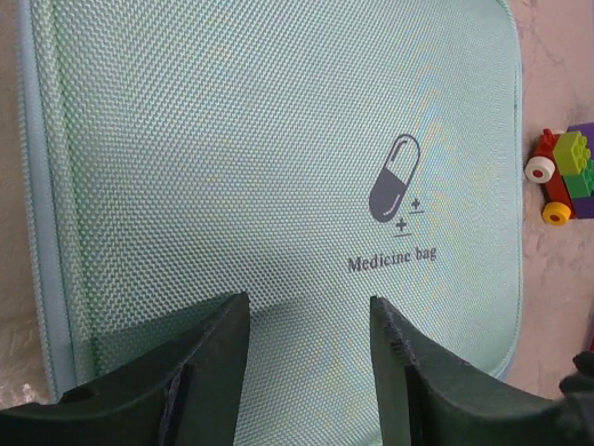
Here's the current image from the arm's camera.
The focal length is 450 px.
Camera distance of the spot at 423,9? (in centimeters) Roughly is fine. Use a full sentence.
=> From the lens, the spot at 423,9 is about 20 cm away.
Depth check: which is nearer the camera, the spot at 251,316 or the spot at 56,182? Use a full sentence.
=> For the spot at 251,316 versus the spot at 56,182, closer to the camera is the spot at 56,182.
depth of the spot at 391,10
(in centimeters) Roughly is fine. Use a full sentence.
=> The range from the camera to the spot at 391,10 is 19 cm.
